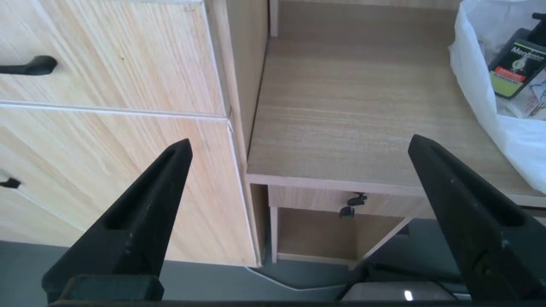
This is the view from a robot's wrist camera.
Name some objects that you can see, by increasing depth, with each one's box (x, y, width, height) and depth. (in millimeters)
wooden drawer cabinet: [0, 0, 229, 116]; 246 mm
wooden drawer cabinet: [0, 107, 256, 159]; 438 mm
wooden drawer cabinet: [269, 186, 165, 32]; 494 mm
white plastic bag: [450, 0, 96, 193]; 514 mm

